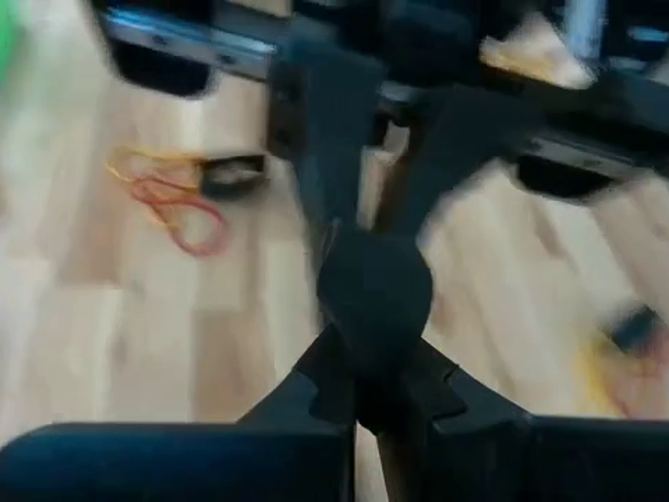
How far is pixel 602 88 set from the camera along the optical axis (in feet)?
0.426

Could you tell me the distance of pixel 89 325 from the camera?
0.820 ft

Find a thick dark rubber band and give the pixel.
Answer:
(377, 285)

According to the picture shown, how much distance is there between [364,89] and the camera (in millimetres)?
114

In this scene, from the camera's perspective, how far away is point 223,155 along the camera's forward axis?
1.013 feet

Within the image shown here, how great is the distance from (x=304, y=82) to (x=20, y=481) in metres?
0.101

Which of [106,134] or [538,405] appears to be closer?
[538,405]

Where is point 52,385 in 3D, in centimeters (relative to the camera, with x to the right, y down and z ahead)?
(-14.7, 7.0, 22.9)

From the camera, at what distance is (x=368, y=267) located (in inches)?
3.56

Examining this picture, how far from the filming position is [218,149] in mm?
341

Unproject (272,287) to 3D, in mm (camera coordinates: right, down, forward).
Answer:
(-39, 23, 282)

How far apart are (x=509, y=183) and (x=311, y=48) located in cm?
29.8

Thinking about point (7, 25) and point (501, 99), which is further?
point (7, 25)

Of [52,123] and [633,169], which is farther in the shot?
[52,123]

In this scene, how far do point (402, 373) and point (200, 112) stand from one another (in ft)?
1.111

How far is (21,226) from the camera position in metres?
0.278

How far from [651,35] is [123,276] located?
2.337ft

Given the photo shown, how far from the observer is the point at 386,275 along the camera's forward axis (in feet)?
0.296
